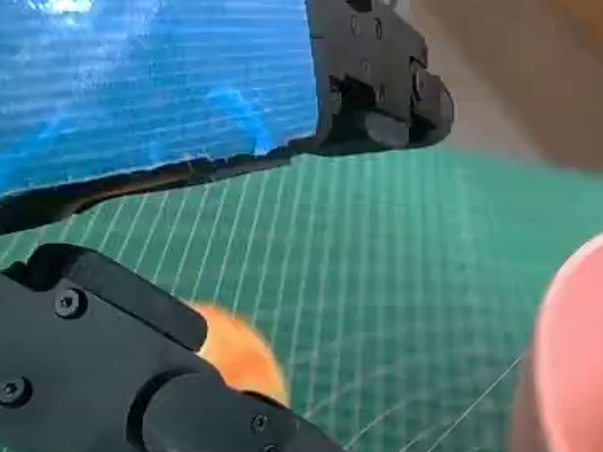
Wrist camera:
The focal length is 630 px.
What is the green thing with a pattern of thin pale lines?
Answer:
A green mat with grid lines
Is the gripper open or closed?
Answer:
The gripper looks open, with a gap between its two dark fingers.
Depth of the spot at pixel 350,188 from the viewer? Use a full sentence.
Answer:
Measured from the camera, the spot at pixel 350,188 is 13.4 in away.
Could you estimate how far the spot at 236,350 is from the camera? Use a full sentence.
Answer:
From the lens, the spot at 236,350 is about 8.0 in away.
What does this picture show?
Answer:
A close view of dark gripper fingers, one with a shiny blue surface, over a green gridded mat, with a blurry orange object and a pink object partly in view.
How much distance separates the camera from the spot at pixel 411,302? Use a full sentence.
Answer:
The spot at pixel 411,302 appears at a camera distance of 11.4 in.
